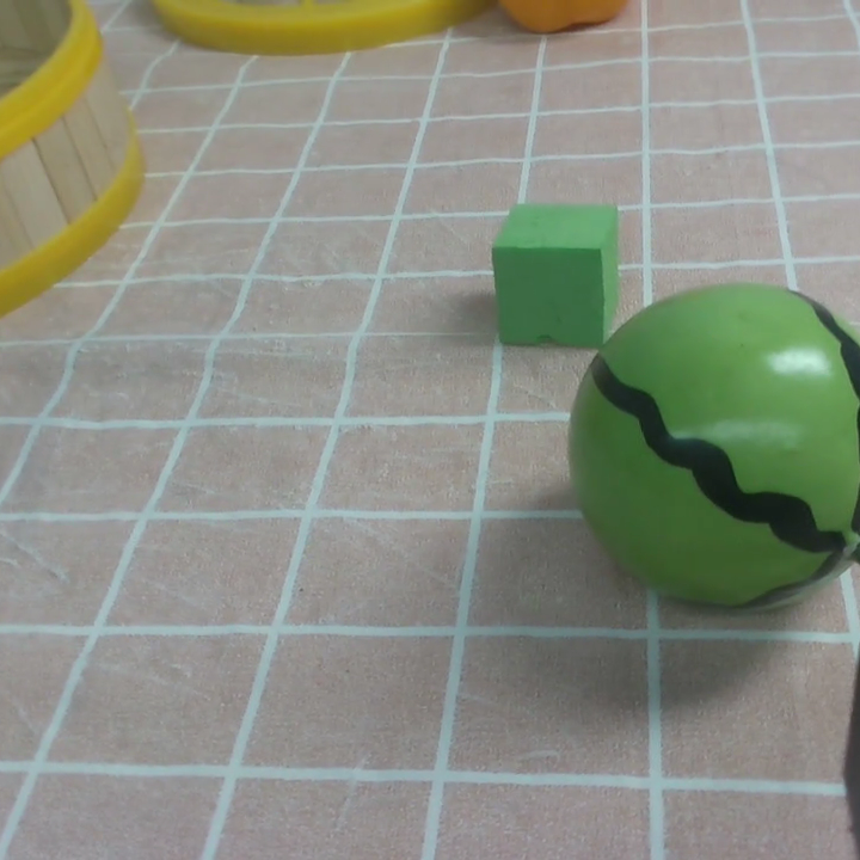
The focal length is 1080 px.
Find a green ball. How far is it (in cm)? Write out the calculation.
Location: (738, 441)
Endpoints: (736, 284), (736, 606)
Span in pixels = 606 − 284 = 322 px
True span ≈ 7.3 cm
Depth = focal length × true span ÷ span in pixels = 1080 × 7.3 ÷ 322 = 24.5 cm
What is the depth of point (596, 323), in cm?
34.5
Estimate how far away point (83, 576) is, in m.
0.306
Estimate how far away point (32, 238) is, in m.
0.406
